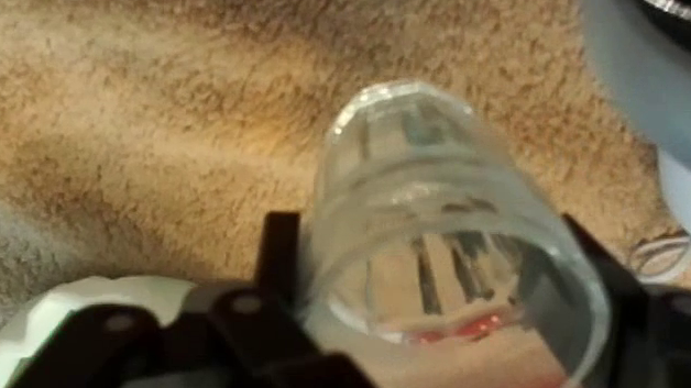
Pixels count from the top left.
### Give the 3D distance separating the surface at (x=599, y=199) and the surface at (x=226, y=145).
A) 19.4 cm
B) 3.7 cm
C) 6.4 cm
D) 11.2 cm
D

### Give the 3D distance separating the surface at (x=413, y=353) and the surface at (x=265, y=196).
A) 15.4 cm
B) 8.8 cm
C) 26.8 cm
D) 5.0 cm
B

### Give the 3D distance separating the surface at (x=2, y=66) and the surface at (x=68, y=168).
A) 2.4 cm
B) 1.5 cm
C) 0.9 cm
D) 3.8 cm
D

